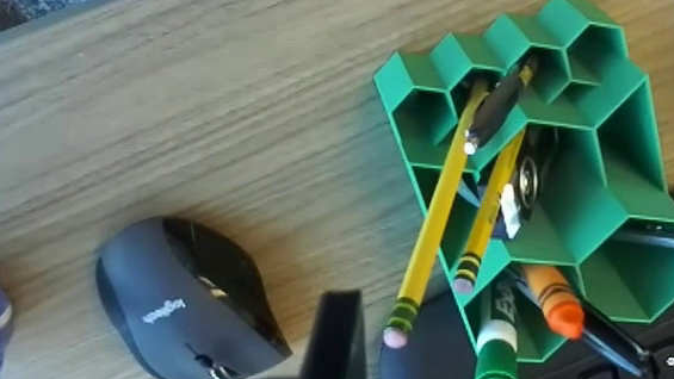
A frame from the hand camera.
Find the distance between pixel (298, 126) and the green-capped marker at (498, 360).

approx. 14.2 cm

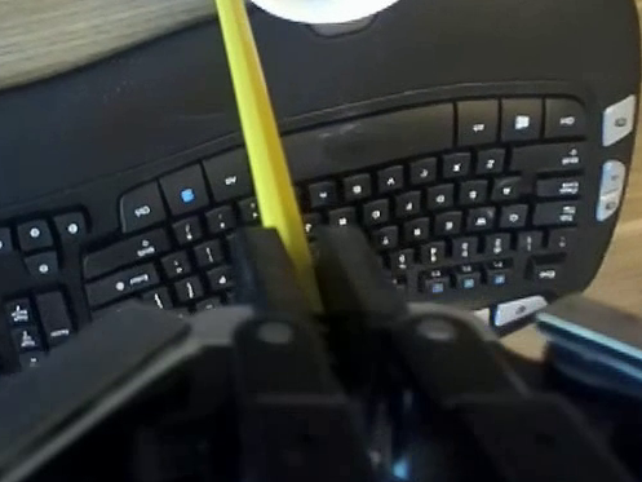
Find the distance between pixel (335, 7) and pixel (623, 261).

approx. 38.8 cm

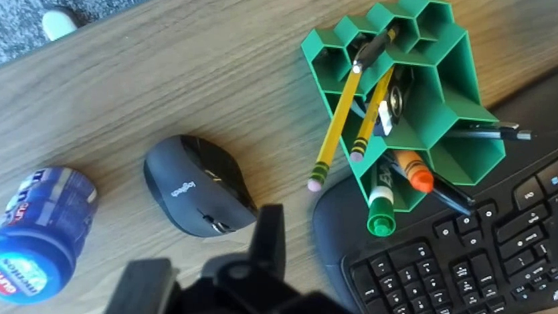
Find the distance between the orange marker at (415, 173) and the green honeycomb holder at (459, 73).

approx. 9.2 cm

